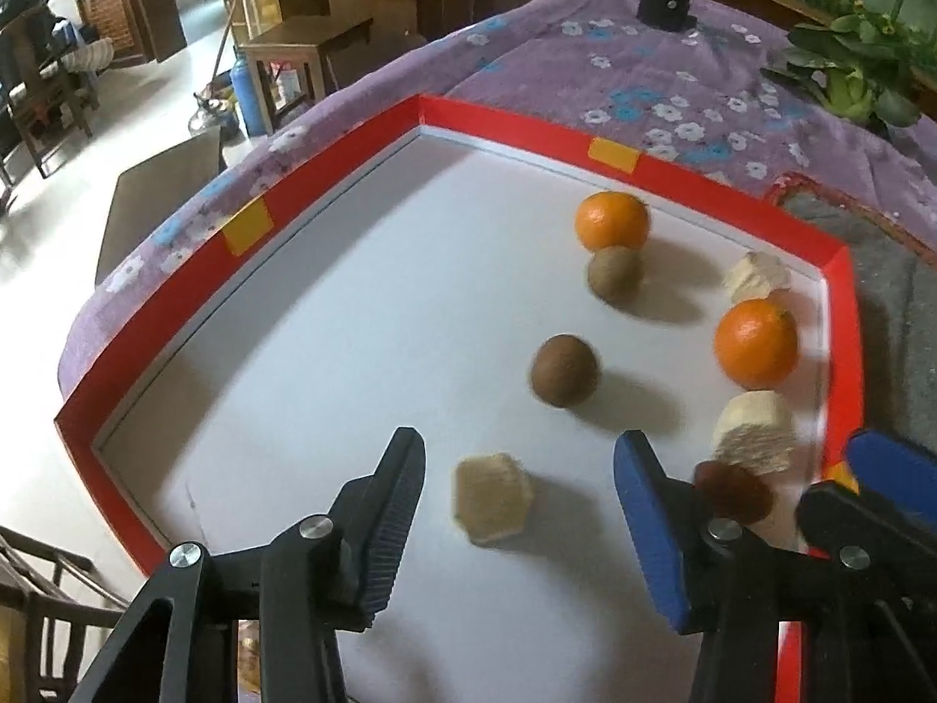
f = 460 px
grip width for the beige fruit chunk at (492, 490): 2.2 centimetres
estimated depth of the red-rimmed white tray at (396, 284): 18.5 centimetres
